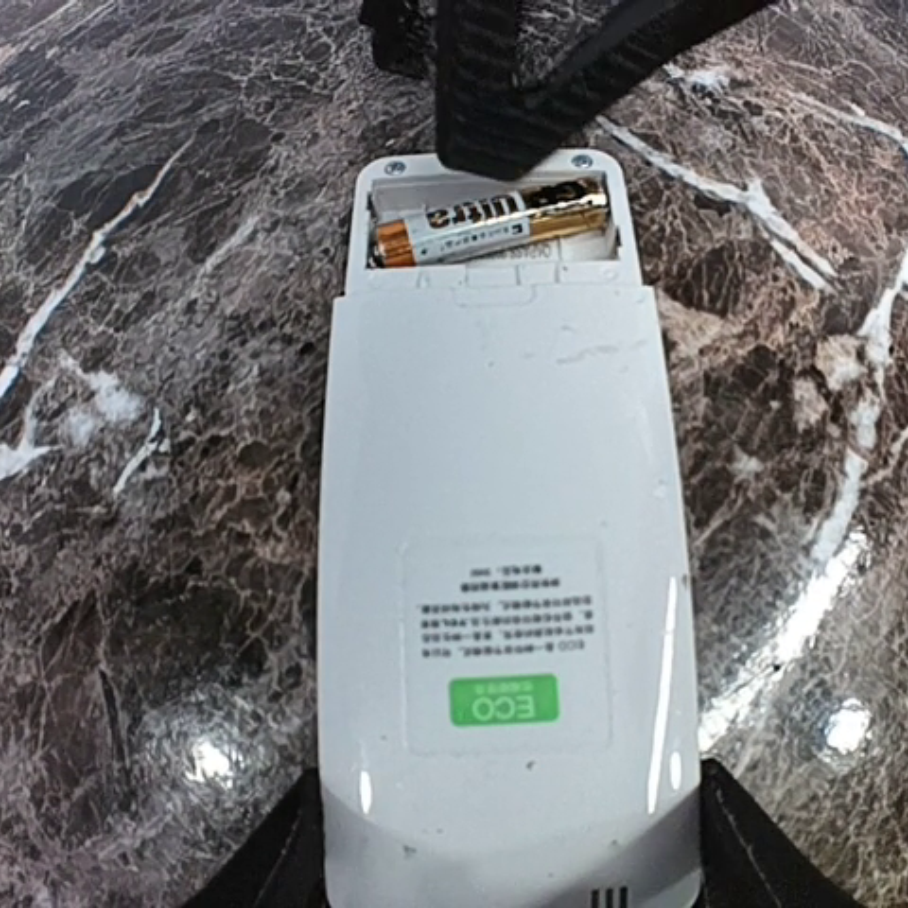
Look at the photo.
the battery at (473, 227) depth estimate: 11.3 cm.
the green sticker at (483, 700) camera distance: 8.5 cm.
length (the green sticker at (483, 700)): 1.5 cm.
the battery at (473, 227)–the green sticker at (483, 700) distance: 8.0 cm.
